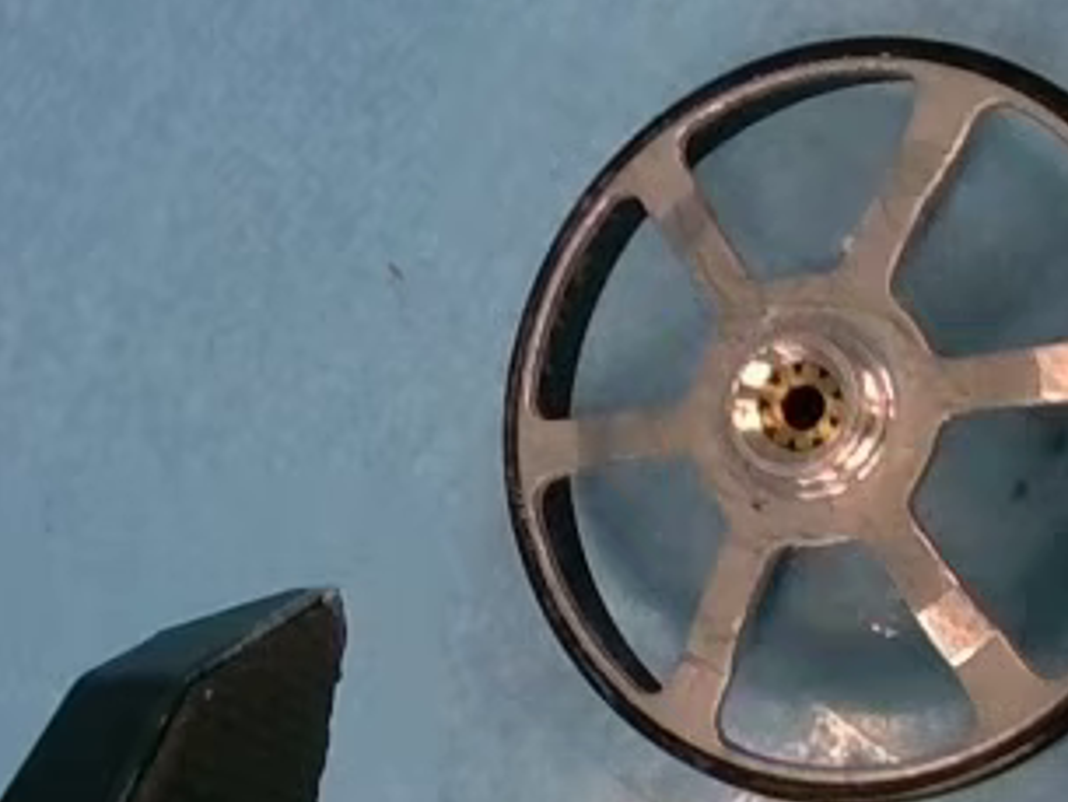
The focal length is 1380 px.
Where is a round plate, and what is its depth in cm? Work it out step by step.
Pixel: (821, 401)
Endpoints: (868, 40), (868, 800)
Size in the image = 800 - 40 = 760 px
True size ≈ 8.9 cm
Depth = focal length · true size / size in the image = 1380 · 8.9 / 760 = 16.2 cm
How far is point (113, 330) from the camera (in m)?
0.19
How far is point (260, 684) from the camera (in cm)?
8.6
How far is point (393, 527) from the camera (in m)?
0.18
